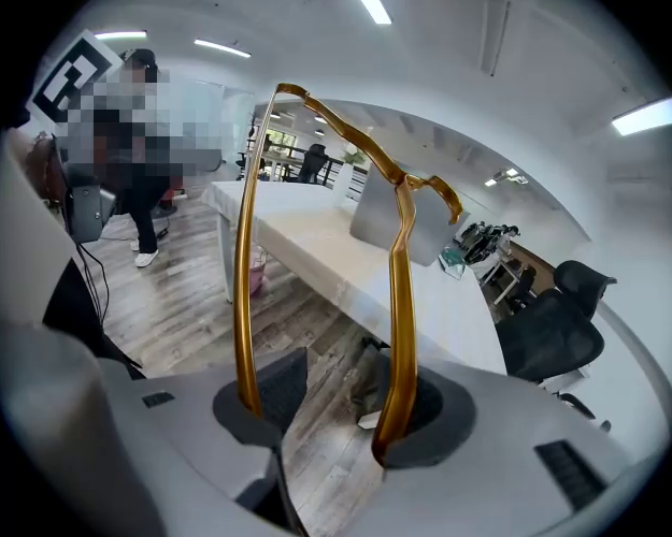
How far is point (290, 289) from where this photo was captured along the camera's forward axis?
138.1 centimetres

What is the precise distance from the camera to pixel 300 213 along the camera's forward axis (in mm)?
601

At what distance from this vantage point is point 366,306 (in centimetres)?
34.4

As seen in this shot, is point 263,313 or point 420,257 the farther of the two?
point 263,313

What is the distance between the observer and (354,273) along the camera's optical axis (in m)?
0.391

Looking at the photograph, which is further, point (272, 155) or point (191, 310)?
point (272, 155)

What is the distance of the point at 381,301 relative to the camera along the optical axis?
33.7 cm

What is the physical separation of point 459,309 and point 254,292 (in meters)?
1.308

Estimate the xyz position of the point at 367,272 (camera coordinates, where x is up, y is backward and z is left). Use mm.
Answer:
(-10, -413, -80)

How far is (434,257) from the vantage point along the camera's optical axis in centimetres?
53.4

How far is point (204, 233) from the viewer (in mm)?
1625

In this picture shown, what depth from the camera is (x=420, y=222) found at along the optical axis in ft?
1.571

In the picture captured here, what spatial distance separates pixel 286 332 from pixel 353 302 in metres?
0.869

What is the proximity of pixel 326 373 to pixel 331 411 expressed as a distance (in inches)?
9.22

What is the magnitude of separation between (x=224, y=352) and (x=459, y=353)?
43.76 inches

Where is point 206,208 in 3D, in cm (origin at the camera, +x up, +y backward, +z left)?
(93.7, -210.8, 204.2)

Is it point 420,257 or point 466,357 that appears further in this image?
point 420,257
